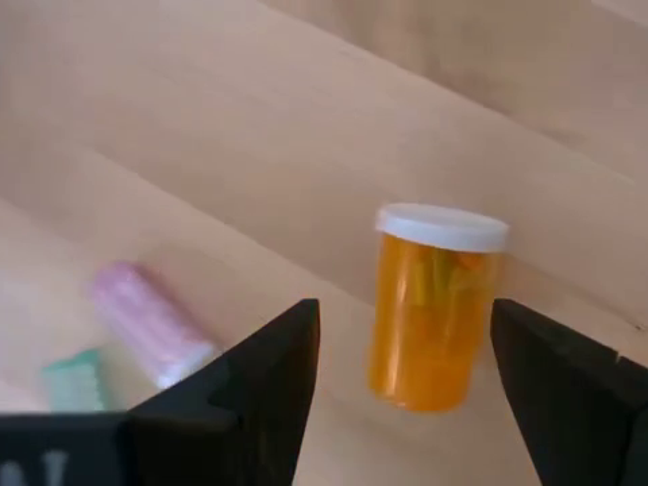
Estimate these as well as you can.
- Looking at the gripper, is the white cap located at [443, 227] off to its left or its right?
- right
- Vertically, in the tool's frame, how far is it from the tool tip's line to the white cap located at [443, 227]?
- 1.2 cm up
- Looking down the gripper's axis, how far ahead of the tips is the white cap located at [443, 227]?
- 3.7 cm
